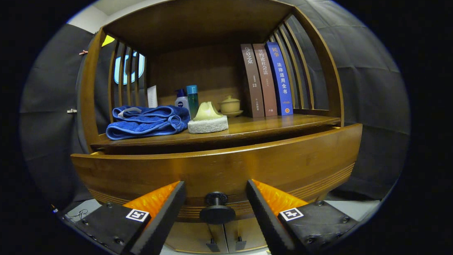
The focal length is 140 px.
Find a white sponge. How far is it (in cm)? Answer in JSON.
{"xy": [214, 125], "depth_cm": 22.6}
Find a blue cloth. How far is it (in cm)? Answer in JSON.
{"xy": [144, 122], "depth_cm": 24.9}
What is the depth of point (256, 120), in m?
0.316
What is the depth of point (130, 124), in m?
0.240
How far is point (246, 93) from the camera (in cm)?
41.8
